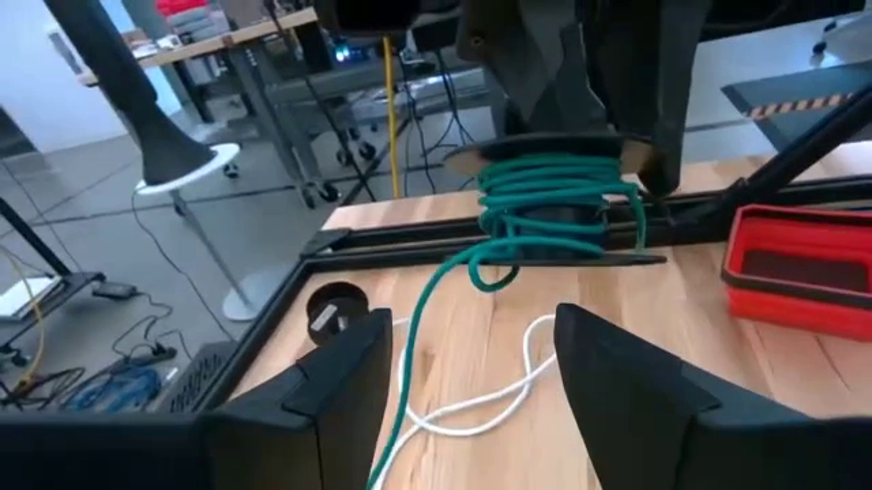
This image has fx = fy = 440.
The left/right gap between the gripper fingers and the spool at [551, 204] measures 2.0 cm right.
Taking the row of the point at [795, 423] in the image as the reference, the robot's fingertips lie above it.
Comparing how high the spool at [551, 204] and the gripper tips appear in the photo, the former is higher.
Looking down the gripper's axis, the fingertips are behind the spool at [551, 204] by 1.9 cm.
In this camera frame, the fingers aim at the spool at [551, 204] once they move up.
